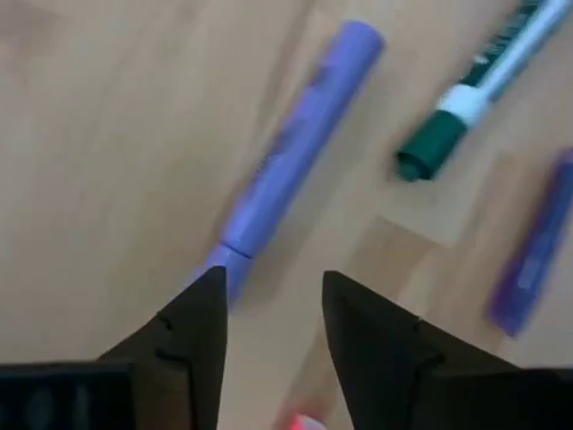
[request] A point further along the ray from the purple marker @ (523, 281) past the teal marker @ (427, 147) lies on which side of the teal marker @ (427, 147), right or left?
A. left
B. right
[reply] A
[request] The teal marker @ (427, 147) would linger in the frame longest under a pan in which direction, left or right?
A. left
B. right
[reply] B
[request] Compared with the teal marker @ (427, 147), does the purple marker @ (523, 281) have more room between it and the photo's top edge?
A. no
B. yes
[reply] B
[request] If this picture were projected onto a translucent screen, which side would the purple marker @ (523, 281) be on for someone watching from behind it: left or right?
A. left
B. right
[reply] A
